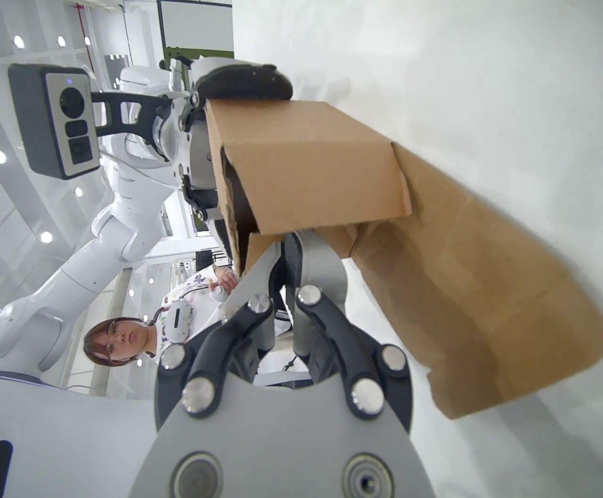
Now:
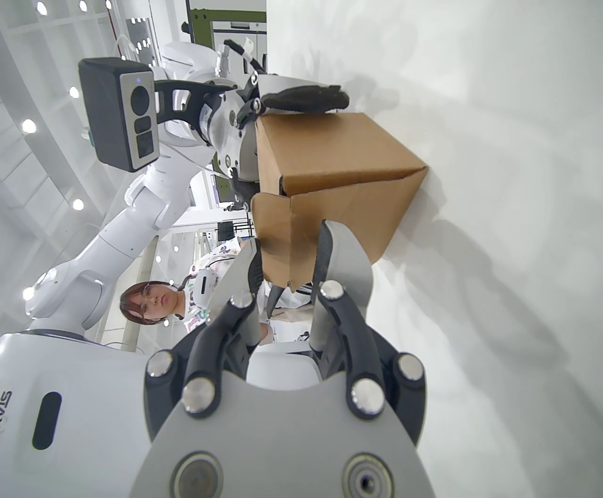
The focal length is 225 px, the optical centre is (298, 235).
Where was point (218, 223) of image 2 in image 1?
[196, 253]
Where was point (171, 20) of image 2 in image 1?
[149, 58]
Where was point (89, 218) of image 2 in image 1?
[57, 251]
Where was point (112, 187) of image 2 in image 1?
[83, 219]
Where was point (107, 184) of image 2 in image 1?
[78, 215]
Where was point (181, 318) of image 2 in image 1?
[152, 355]
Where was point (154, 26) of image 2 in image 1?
[132, 62]
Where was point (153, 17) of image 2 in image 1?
[131, 54]
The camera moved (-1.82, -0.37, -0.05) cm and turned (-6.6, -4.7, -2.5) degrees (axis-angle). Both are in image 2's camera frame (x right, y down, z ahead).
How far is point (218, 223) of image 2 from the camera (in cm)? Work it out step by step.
In image 1: (196, 253)
Lens distortion: small
With the camera's turn undone = (196, 253) rotated by (6.6, 4.7, 2.5) degrees = (218, 223)
Shift in x = 218 - 218 = 0 px, too small to triangulate
Estimated depth: about 501.9 cm
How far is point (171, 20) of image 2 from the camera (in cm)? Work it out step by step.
In image 1: (149, 58)
Lens distortion: too large to triangulate
Estimated depth: about 421.6 cm
